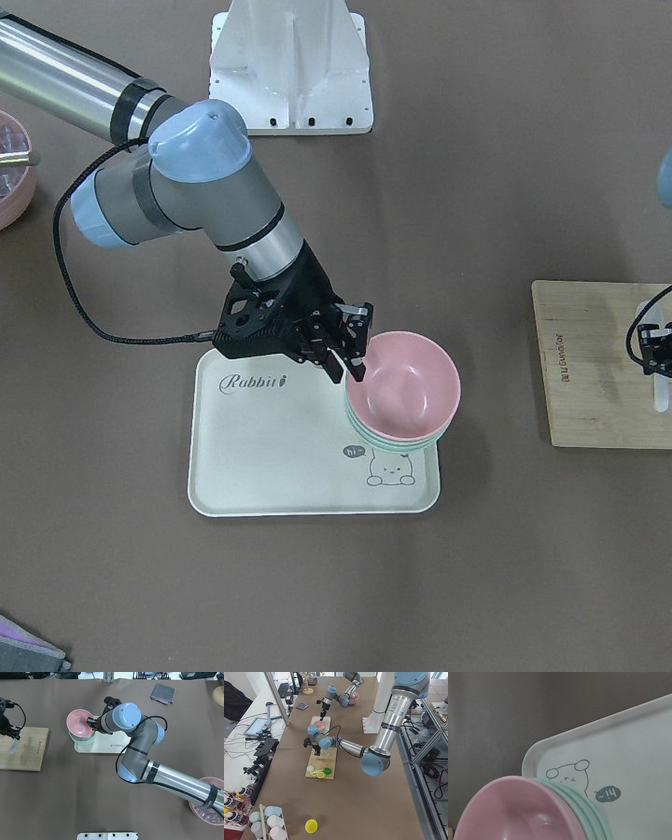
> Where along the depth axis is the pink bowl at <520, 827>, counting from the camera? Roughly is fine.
0.26 m
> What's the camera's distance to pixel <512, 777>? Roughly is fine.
0.22 m
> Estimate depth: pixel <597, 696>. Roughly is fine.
0.30 m
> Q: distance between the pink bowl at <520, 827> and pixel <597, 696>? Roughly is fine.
0.17 m
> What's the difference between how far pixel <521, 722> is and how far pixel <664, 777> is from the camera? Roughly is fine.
0.11 m
